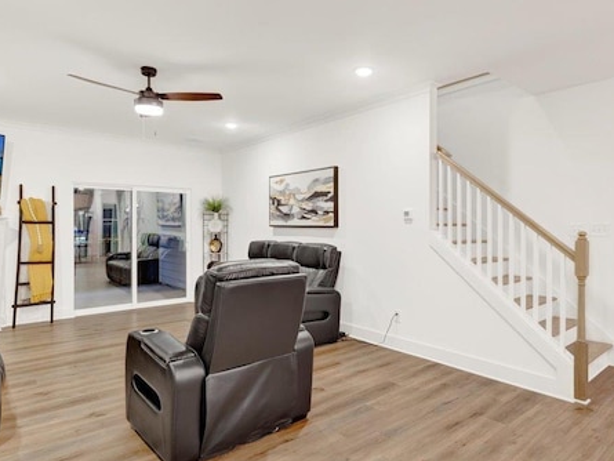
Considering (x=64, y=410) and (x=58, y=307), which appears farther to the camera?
(x=58, y=307)

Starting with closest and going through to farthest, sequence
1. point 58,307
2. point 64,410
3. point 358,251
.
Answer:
point 64,410 → point 358,251 → point 58,307

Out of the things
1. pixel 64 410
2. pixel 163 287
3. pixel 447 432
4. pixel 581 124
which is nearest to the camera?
pixel 447 432

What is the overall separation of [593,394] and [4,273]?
274 inches

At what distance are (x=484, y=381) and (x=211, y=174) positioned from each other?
5.97m

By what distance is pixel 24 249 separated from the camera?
605 centimetres

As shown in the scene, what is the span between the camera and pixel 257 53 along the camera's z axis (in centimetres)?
349

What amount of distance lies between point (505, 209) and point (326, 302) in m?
2.20

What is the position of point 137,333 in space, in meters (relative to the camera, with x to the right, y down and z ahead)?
(-1.08, 0.66, 2.76)

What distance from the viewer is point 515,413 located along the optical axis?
2846mm

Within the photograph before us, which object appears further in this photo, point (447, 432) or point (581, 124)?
point (581, 124)

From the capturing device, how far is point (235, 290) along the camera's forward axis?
2.29 metres

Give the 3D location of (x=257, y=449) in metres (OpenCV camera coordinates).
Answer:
(-0.29, 1.33, 2.55)

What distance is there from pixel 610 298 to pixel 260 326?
342 centimetres

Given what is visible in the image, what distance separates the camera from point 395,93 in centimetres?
435

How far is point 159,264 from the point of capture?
7553mm

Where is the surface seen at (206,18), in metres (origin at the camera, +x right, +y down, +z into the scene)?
(-0.69, -1.48, 2.93)

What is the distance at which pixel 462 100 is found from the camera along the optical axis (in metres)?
5.07

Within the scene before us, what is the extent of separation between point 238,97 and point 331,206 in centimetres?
172

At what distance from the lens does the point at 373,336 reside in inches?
186

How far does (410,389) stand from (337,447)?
1.06m

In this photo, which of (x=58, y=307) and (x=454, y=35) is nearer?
(x=454, y=35)

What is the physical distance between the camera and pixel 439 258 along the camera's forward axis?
3.99 m
